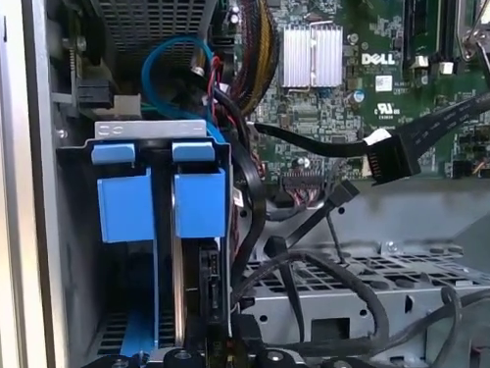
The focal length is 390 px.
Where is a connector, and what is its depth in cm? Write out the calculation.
Position in the image: (392, 163)
Edges: (386, 138), (398, 179)
Span in the image = √((398 - 386)² + (179 - 138)²) = 43 px
Actual span ≈ 1.4 cm
Depth = focal length × actual span / span in the image = 390 × 1.4 / 43 = 12.7 cm
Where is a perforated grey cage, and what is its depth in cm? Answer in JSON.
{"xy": [144, 9], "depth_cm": 16.4}
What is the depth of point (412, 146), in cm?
12.2
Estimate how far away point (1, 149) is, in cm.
30.0
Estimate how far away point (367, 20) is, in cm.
28.6
